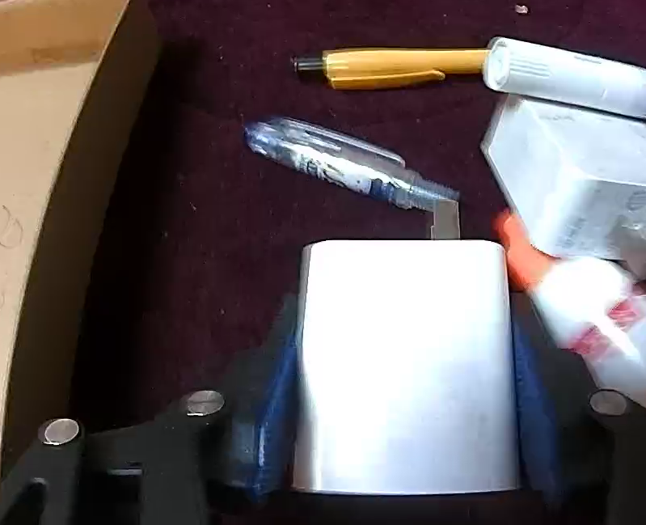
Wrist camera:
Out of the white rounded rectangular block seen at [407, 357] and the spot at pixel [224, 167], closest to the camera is the white rounded rectangular block seen at [407, 357].
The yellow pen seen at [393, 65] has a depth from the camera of 0.160m.
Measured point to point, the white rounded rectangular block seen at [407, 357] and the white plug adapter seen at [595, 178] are 0.055m apart.
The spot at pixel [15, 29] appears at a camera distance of 0.173m.
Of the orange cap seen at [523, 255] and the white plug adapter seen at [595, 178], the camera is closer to the white plug adapter.
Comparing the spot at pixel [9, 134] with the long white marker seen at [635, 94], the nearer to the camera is the long white marker seen at [635, 94].
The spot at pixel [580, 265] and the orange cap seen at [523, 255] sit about 0.015m from each other.
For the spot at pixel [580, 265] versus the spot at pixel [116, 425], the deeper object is the spot at pixel [116, 425].
